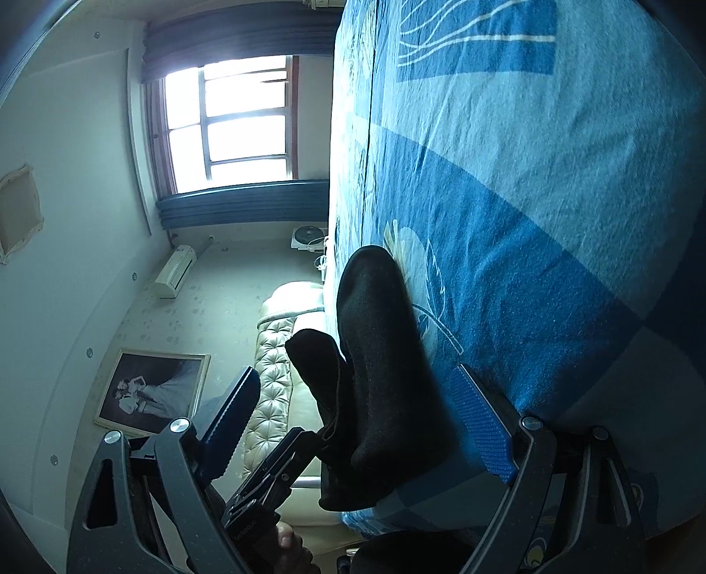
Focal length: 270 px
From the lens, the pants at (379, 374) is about 0.15 m away.
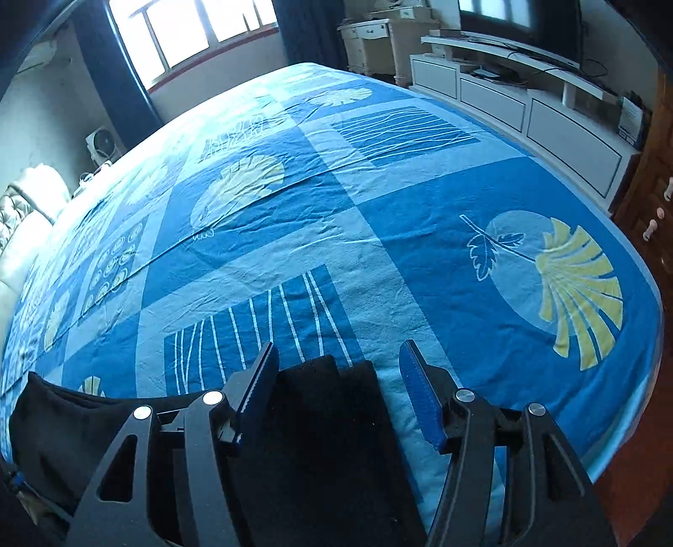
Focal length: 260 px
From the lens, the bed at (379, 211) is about 0.21 m away.
